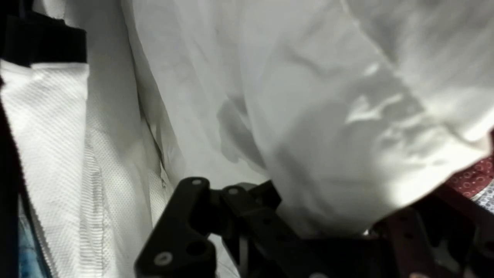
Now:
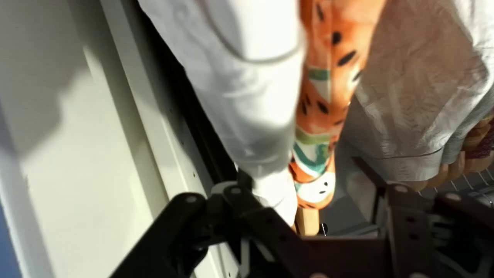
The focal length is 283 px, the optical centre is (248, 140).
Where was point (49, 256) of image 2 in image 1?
out of view
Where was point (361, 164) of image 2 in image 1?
on the gripper
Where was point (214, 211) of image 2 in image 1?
on the gripper
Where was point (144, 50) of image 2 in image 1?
out of view
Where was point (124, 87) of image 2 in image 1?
out of view
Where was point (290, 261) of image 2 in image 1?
on the gripper
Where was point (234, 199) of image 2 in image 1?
on the gripper
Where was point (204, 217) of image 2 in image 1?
on the gripper
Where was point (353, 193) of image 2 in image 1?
on the gripper
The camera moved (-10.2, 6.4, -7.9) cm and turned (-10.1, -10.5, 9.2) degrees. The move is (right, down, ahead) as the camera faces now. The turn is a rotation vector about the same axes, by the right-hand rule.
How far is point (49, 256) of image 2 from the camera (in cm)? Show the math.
Same point in image 1: out of view, so can't triangulate
Estimated depth ≈ 12.7 cm
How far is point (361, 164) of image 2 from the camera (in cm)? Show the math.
Same point in image 1: it moves with the camera, so can't triangulate
Estimated depth ≈ 15.0 cm
